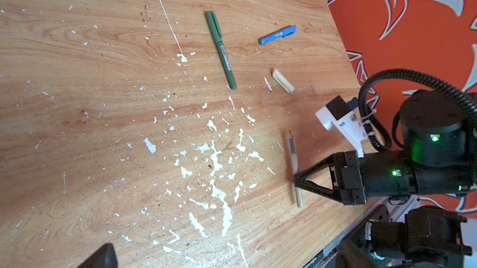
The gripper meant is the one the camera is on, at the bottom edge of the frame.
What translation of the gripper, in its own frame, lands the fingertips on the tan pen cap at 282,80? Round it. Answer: Using the gripper's own axes, the move from the fingertips to the tan pen cap at 282,80 is 12cm right, 4cm down and 38cm forward.
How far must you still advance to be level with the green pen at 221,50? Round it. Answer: 34cm.
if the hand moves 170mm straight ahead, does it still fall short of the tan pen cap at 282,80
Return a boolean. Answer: true
